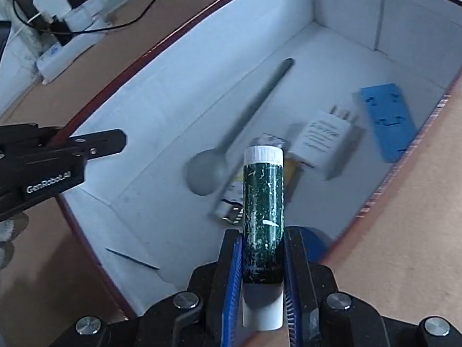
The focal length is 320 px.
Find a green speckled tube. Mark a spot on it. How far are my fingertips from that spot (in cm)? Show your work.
Where the fingertips would meet: at (264, 244), depth ≈ 12.9 cm
Green speckled tube: at (261, 159), depth ≈ 12.4 cm
Forward = object depth - fingertip depth = 12.4 - 12.9 = -0.5 cm
Right of the fingertips ≈ -0.1 cm
Down from the fingertips ≈ -3.5 cm
Distance = √(forward² + right² + down²) = √((-0.5)² + (-0.1)² + (-3.5)²) = 3.5 cm
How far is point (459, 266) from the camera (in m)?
0.201
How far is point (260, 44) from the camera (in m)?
0.308
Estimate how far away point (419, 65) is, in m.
0.280
